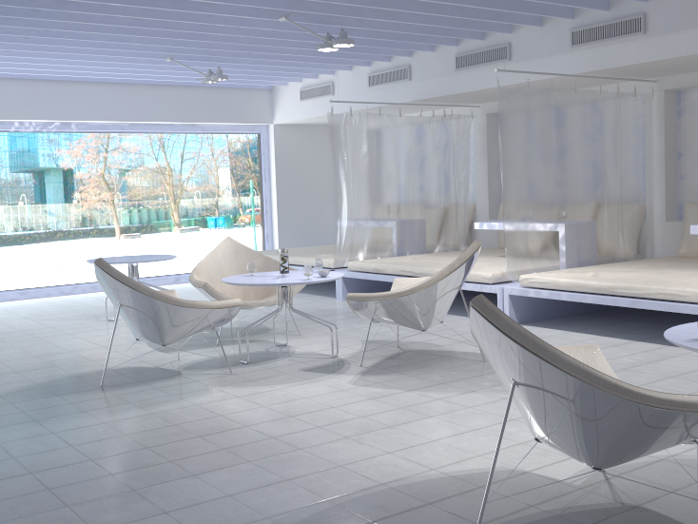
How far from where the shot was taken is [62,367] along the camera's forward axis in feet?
18.2

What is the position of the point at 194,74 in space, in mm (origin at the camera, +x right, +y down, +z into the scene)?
(-1772, -2149, 9596)

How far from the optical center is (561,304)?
6926mm

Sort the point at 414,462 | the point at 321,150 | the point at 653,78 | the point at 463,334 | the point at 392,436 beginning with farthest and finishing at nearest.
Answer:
the point at 321,150
the point at 653,78
the point at 463,334
the point at 392,436
the point at 414,462

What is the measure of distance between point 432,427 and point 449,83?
5.16 meters

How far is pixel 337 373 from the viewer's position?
201 inches

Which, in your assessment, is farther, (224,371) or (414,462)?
(224,371)

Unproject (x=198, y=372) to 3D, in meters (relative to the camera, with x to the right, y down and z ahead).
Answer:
(-0.94, 0.69, 5.26)

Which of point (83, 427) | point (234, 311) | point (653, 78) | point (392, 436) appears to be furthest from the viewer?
point (653, 78)

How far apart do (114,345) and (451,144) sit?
4.45m

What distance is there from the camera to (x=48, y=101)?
935 cm

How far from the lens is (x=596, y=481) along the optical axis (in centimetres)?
313

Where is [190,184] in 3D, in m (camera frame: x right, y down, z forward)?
(-2.33, -1.15, 12.35)

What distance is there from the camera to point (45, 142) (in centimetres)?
1109

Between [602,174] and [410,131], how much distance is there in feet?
7.56

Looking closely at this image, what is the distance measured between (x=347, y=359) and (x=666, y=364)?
193cm

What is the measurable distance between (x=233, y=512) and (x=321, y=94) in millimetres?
7726

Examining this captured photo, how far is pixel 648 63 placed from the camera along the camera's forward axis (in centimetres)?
663

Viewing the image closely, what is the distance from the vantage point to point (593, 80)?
763 cm

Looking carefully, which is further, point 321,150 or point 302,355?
point 321,150

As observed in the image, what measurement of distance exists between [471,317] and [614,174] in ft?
16.8

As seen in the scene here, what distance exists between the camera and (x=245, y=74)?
31.5 ft

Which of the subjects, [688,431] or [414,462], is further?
[414,462]
